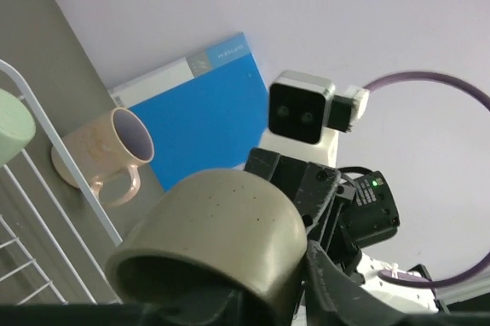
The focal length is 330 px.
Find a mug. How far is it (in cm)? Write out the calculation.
Pixel: (111, 146)
Opposite edges: (95, 119), (138, 191)
Size in the image = sqrt((138 - 95)**2 + (191 - 119)**2) = 84 px
Actual size ~ 11.3 cm
Depth = focal length * actual size / size in the image = 330 * 11.3 / 84 = 44.4 cm
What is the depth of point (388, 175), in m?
0.731
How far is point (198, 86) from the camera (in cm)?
68.0
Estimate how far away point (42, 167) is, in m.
0.451
